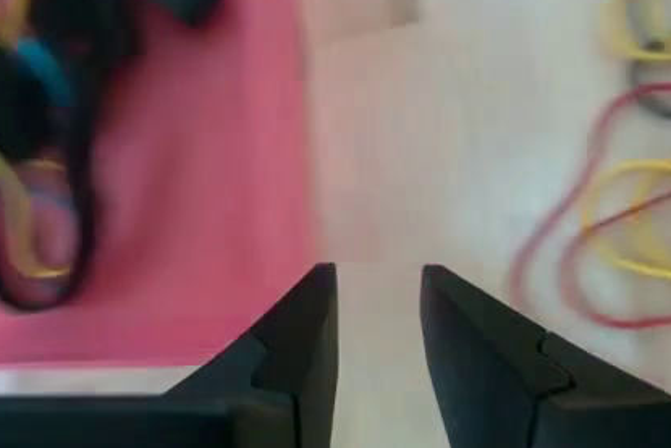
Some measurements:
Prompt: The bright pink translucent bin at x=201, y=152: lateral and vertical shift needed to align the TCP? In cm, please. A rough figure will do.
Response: Left 6 centimetres, then up 0 centimetres.

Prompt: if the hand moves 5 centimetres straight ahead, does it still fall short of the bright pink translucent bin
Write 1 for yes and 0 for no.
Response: 1

